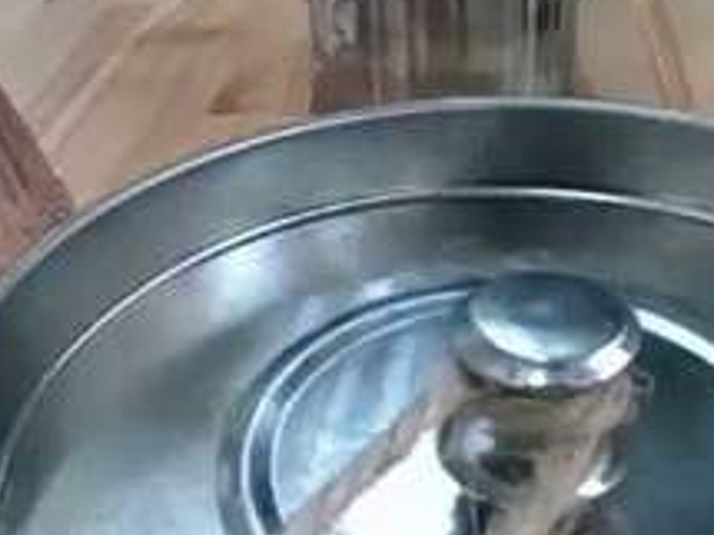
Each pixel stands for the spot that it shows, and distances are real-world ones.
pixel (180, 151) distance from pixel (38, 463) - 21.4 cm
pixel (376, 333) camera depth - 12.2 cm
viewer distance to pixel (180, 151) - 31.2 cm
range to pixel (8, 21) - 42.1 cm
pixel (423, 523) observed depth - 9.4 cm
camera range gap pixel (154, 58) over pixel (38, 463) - 27.3 cm
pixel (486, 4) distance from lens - 27.5 cm
